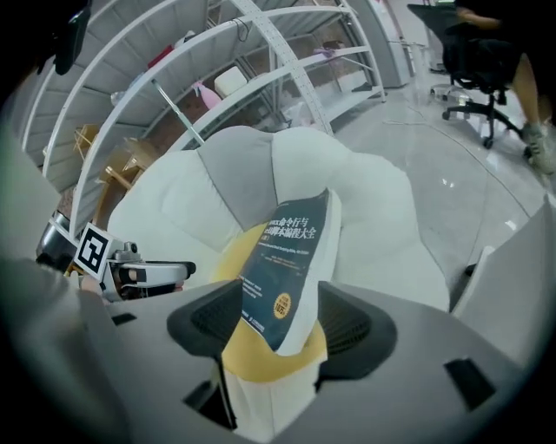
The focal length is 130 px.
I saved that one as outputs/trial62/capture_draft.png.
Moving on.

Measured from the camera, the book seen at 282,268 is 21 cm away.
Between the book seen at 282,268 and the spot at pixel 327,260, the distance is 7 cm.
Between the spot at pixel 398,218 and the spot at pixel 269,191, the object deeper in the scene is the spot at pixel 269,191.
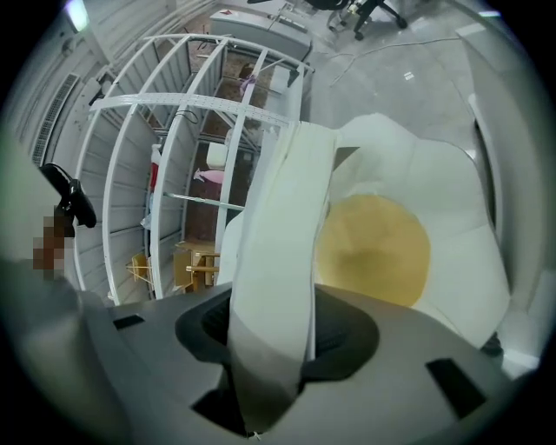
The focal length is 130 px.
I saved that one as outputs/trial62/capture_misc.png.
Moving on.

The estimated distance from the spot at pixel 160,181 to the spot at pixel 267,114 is 84 cm.
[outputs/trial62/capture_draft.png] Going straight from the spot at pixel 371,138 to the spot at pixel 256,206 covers 91 cm.
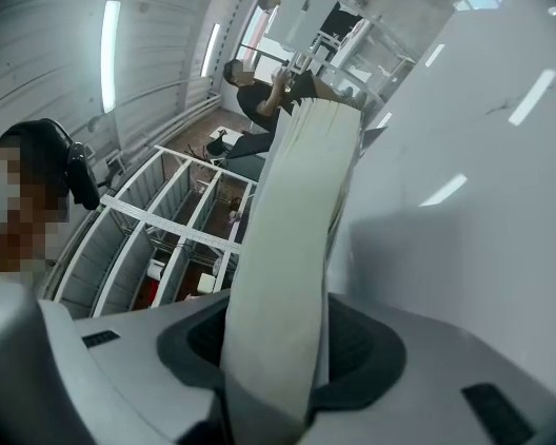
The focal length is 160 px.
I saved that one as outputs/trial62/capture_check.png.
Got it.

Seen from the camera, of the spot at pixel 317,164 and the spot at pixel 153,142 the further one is the spot at pixel 153,142.
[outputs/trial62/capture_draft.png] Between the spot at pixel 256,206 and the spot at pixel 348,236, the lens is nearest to the spot at pixel 348,236.
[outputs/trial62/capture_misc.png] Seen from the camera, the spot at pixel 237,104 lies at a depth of 72 cm.
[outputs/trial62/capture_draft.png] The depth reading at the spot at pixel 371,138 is 70 cm.
